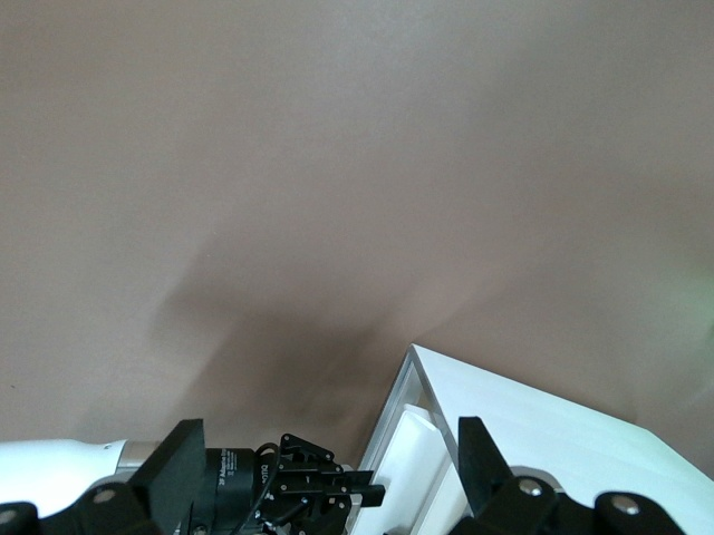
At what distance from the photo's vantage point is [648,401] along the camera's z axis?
0.583 meters

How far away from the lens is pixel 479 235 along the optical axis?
1.723 ft

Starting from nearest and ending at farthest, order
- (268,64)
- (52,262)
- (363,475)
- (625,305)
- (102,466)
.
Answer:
(102,466) → (363,475) → (268,64) → (52,262) → (625,305)

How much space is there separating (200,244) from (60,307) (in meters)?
0.192

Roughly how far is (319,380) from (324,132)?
0.308 metres

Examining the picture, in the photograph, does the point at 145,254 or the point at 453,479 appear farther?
the point at 145,254

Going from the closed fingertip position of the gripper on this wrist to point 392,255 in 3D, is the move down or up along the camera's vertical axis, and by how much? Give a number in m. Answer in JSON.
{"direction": "up", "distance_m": 0.076}

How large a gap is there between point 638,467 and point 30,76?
2.522 ft

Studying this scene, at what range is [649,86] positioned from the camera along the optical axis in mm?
496

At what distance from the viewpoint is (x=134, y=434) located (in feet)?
1.854

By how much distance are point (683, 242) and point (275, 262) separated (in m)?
0.511

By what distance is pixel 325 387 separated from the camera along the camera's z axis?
22.05 inches

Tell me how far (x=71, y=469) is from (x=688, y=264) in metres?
0.692

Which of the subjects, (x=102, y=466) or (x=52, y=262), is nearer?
(x=102, y=466)

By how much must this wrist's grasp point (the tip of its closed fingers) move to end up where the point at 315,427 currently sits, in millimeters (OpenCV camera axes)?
(-48, 150, 407)

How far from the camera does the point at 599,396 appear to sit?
578 millimetres

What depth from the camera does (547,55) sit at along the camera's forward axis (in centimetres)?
48.4

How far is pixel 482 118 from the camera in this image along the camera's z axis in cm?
49.6

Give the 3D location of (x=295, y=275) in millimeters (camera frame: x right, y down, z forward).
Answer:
(-79, 8, 527)

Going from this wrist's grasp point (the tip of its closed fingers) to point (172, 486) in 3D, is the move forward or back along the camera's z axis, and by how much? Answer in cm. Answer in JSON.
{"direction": "back", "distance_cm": 4.0}

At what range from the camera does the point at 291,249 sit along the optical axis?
1.706 feet

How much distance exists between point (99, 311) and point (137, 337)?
2.15 inches

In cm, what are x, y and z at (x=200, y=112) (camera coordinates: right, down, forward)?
(-17.9, -17.7, 48.2)

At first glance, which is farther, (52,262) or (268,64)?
(52,262)

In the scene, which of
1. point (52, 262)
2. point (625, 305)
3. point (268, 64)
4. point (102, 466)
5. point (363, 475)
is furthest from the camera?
point (625, 305)

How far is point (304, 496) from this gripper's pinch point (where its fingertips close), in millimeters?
222

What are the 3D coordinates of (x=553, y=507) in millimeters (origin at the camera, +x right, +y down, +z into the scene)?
(44, 55, 98)
